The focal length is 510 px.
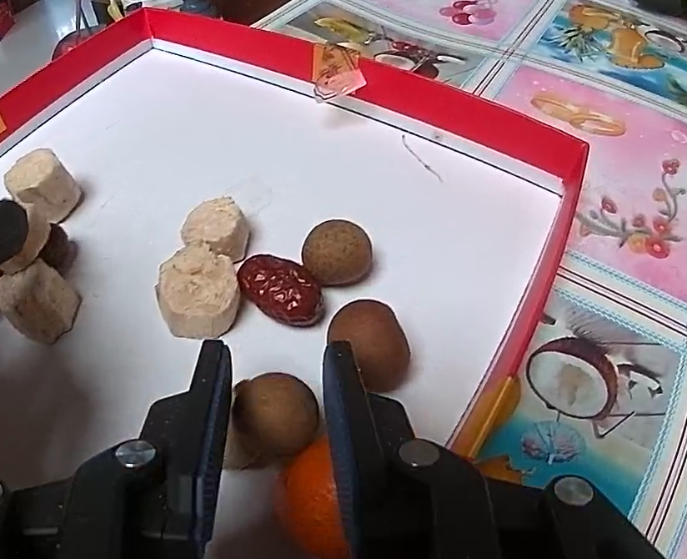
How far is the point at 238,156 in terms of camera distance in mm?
217

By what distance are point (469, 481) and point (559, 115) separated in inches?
8.80

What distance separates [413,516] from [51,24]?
10.319 feet

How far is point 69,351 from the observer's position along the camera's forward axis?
0.158 m

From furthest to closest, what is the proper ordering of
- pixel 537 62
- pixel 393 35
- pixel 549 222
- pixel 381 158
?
1. pixel 393 35
2. pixel 537 62
3. pixel 381 158
4. pixel 549 222

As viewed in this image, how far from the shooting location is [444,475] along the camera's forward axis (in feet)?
0.249

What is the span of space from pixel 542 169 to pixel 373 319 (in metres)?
0.111

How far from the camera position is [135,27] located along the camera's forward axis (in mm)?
262

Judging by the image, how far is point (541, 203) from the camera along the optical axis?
0.200m

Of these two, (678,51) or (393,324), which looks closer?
(393,324)

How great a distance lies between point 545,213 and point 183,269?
14.0 cm

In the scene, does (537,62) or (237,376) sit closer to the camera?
(237,376)

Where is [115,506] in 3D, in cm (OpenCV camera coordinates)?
(-3.1, 3.3, 6.3)

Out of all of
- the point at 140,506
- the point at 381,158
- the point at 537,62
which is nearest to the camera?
the point at 140,506

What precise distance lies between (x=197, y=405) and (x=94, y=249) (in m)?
0.120

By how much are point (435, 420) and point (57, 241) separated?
0.481ft

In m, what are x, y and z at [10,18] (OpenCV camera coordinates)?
(-2.079, -1.621, 2.433)

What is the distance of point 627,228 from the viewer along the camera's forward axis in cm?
19.4

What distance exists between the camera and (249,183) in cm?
20.7

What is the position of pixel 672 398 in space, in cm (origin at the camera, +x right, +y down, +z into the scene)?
(11.3, 4.3, 14.6)

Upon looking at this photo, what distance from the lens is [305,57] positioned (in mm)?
232

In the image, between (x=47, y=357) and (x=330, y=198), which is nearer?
(x=47, y=357)

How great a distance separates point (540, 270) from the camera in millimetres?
170
